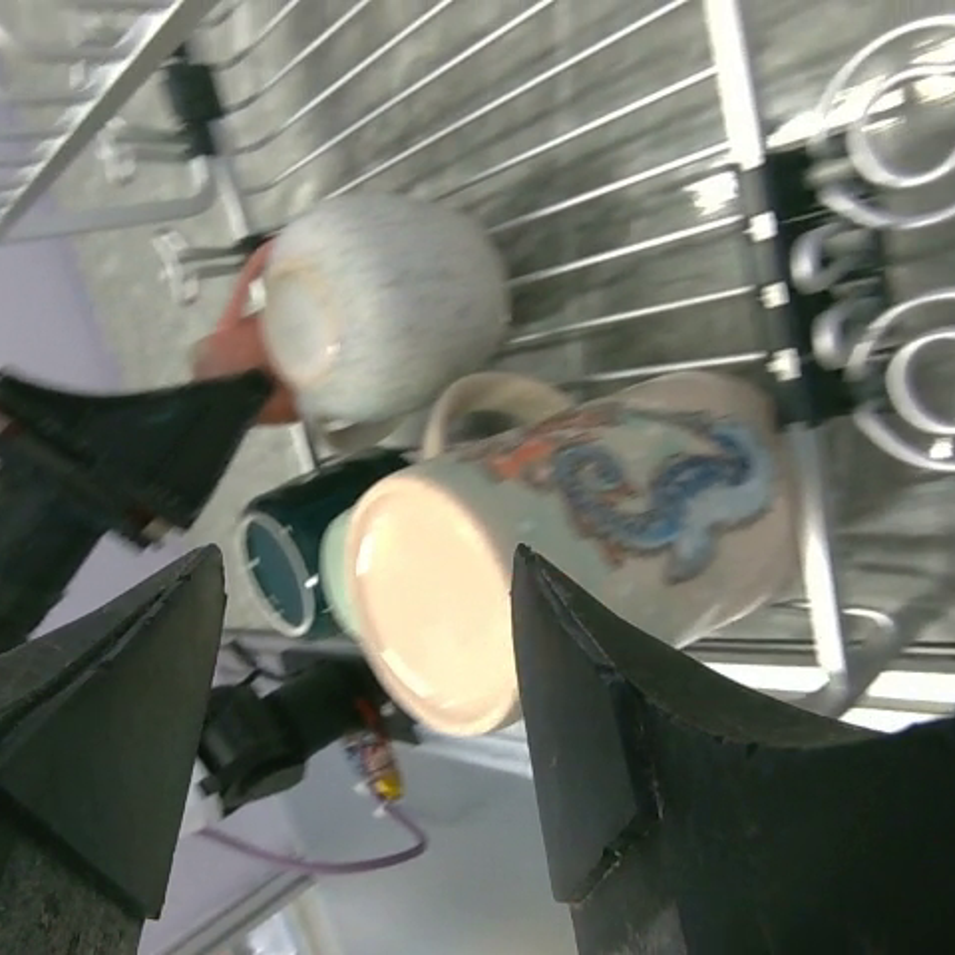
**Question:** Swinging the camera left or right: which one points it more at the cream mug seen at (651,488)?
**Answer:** right

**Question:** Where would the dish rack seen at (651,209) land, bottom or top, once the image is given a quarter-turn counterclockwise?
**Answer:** top

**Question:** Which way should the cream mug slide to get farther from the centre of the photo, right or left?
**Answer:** right

